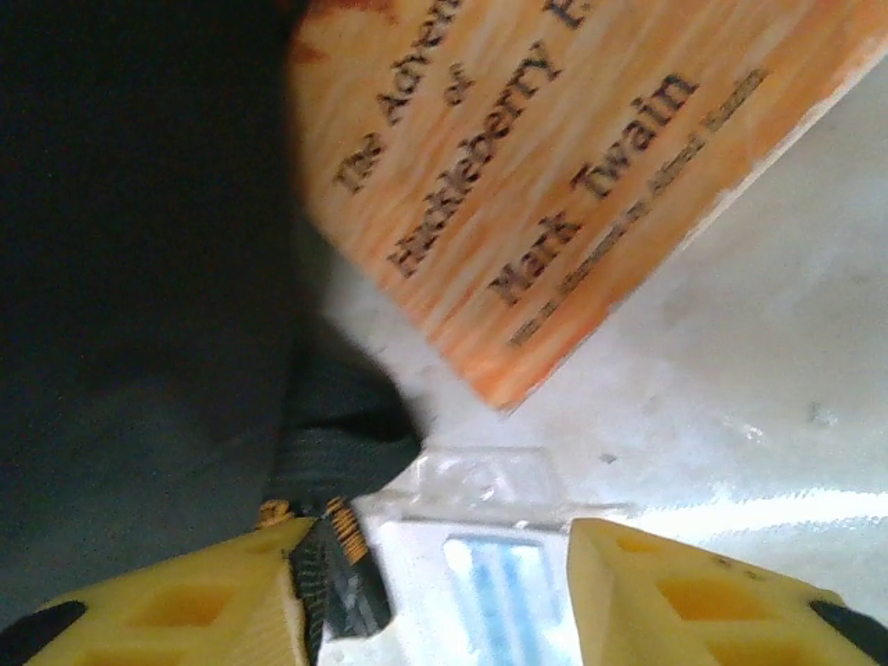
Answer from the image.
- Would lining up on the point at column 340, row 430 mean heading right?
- no
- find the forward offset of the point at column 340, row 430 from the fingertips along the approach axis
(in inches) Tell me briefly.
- Still 2.8in.
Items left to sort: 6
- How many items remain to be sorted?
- There are 6 items left to sort.
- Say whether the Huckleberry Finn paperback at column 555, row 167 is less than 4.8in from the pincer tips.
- yes
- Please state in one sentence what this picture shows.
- The picture shows a book by Mark Twain with an orange cover, dark fabric-like material and a clear plastic package on a pale surface, with yellow gripper fingers at the lower edge.
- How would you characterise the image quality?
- Somewhat blurry and grainy, with bright glare.
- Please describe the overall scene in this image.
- An orange book bearing Mark Twain's name lies at an angle on a pale, shiny surface, while a large dark object fills the left side. Near the bottom, a clear plastic package with blue and white contents lies between two yellow gripper fingers, beside a dark item with orange-yellow markings.
